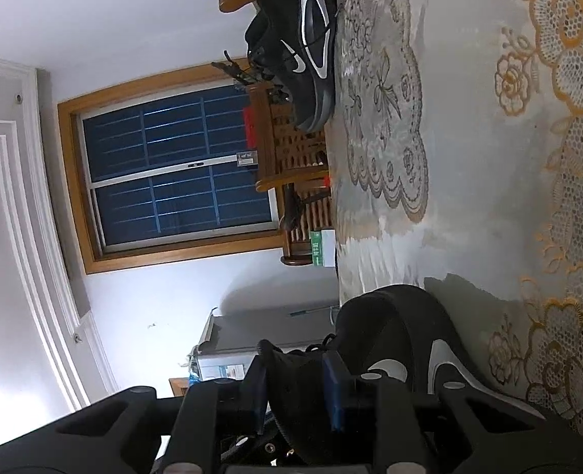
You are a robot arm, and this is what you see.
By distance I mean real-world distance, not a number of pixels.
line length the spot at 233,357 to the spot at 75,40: 2133mm
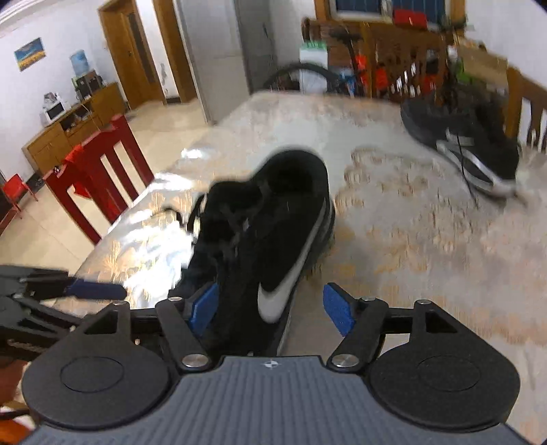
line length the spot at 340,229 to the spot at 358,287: 86mm
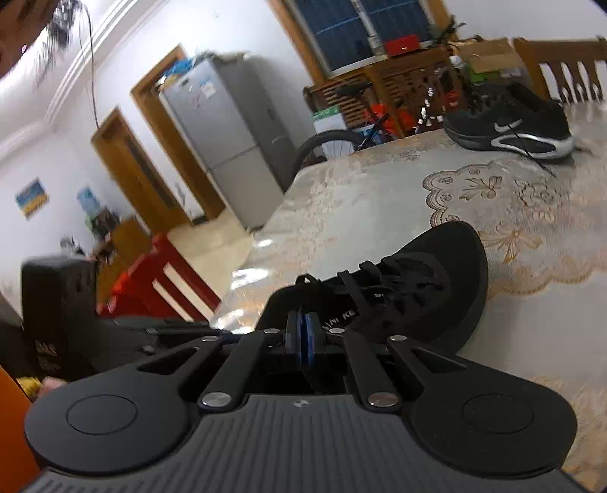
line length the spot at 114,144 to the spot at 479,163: 4133mm
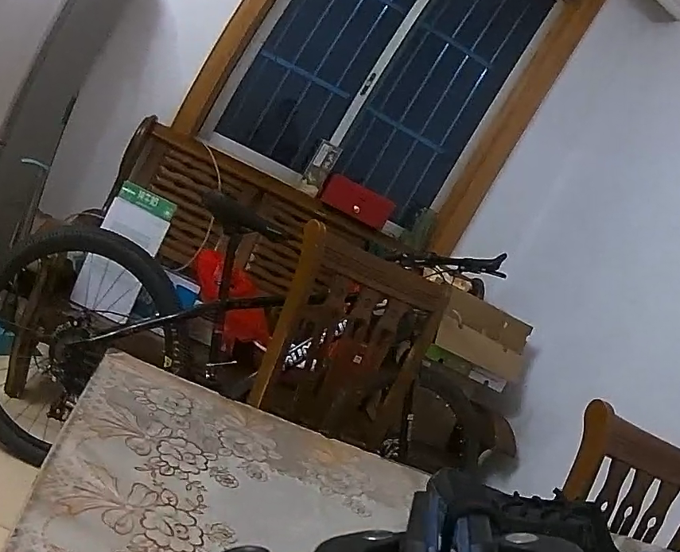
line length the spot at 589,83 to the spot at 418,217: 1009mm
